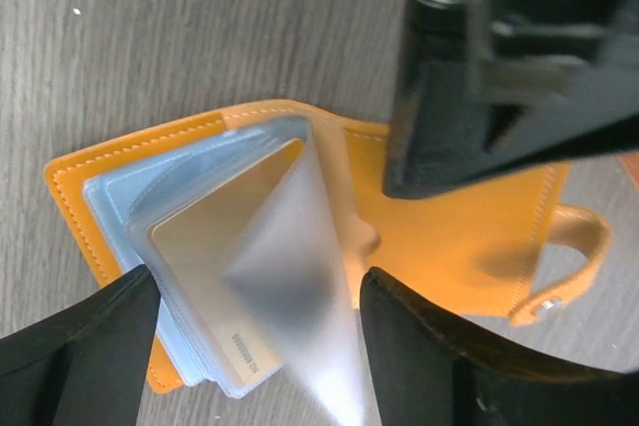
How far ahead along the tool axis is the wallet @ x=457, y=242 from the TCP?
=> Approximately 12 millimetres.
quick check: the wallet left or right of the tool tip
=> Right, as far as I can tell.
